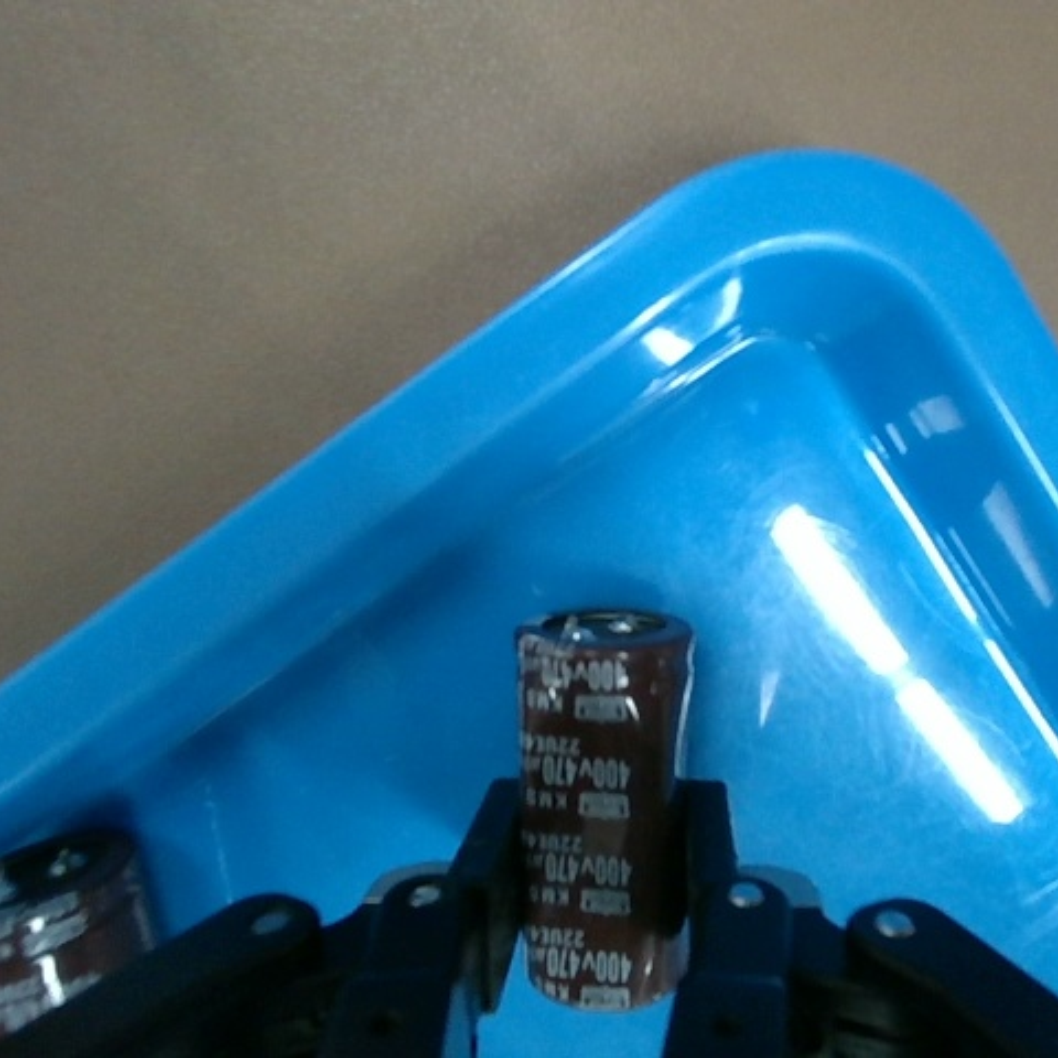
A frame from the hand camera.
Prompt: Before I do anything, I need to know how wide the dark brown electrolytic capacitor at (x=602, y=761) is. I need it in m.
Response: 0.024

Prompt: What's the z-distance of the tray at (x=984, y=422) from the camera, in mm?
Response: 125

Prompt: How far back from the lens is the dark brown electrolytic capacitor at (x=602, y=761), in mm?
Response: 131

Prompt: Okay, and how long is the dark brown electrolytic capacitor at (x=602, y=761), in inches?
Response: 2.5

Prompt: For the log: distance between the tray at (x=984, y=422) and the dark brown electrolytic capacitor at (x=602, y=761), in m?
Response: 0.076

